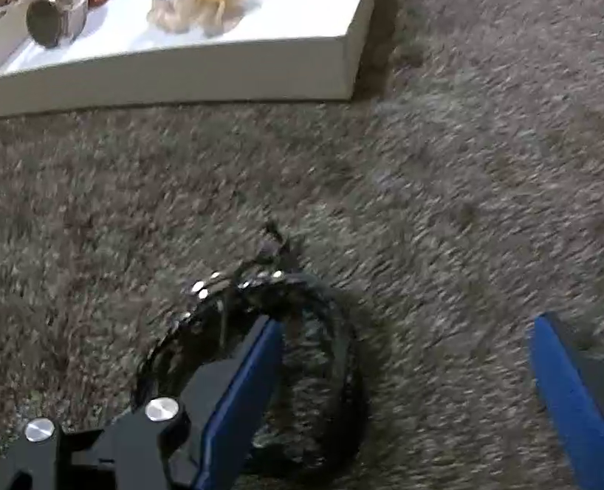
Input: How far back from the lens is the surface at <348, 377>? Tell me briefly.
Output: 12.9 centimeters.
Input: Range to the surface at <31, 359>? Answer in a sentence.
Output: Its depth is about 15.8 centimeters.
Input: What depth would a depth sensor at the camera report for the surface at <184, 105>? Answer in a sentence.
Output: The surface at <184, 105> sits about 23.3 centimeters away.
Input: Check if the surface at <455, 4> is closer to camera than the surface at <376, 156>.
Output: no
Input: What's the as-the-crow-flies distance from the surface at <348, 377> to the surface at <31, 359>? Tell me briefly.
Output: Approximately 12.8 centimeters.
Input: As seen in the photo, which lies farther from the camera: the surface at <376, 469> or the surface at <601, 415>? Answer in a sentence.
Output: The more distant is the surface at <376, 469>.
